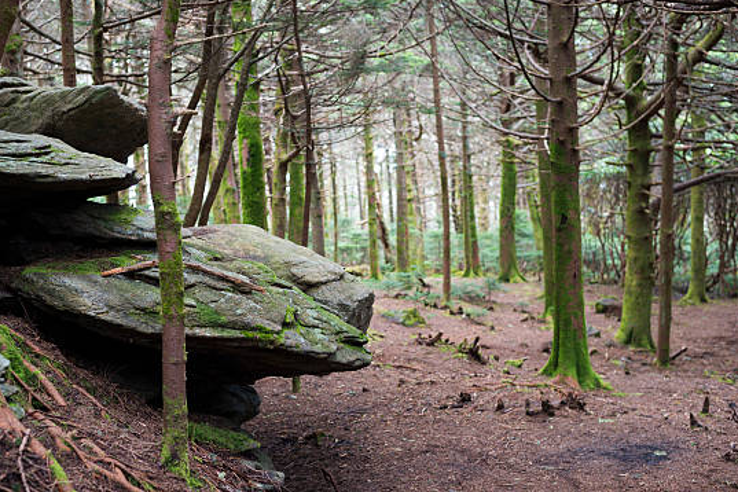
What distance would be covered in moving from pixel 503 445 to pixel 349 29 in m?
7.48

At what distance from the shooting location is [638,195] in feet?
31.9

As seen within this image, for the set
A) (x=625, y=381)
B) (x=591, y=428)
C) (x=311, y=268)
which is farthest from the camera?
(x=625, y=381)

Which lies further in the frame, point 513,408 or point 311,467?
point 513,408

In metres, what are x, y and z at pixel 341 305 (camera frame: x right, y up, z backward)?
(-0.24, -0.52, -4.85)

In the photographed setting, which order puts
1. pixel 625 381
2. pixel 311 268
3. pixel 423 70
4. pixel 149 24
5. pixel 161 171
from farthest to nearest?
pixel 423 70
pixel 149 24
pixel 625 381
pixel 311 268
pixel 161 171

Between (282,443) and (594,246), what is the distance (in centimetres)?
1584

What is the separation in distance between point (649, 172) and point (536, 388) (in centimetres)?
478

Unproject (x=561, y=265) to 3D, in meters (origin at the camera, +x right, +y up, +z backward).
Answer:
(2.47, -0.26, -7.24)

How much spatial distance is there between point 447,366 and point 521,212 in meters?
18.6

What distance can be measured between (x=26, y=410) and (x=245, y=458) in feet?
5.55

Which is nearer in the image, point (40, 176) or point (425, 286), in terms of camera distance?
point (40, 176)

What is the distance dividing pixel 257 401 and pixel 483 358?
4.87m

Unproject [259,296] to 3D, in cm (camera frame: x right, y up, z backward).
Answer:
(-81, -37, -408)

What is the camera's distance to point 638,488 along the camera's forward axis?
464 centimetres

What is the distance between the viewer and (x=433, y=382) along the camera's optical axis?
7764mm

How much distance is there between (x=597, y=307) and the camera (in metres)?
14.1

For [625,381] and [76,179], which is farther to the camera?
[625,381]

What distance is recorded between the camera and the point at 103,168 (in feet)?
12.2

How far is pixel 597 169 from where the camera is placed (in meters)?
18.1

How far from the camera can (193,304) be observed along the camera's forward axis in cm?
372

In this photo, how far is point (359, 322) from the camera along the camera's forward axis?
5.04 metres

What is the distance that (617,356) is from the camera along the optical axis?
939cm
